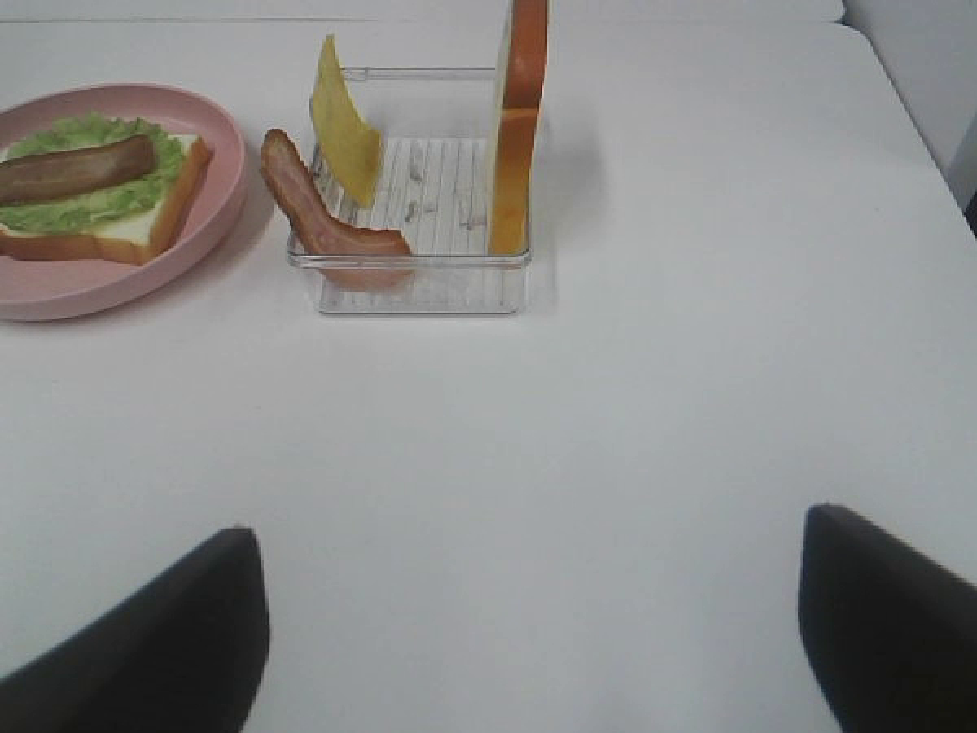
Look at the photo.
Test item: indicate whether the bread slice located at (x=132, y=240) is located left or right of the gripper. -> left
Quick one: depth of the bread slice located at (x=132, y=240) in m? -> 0.483 m
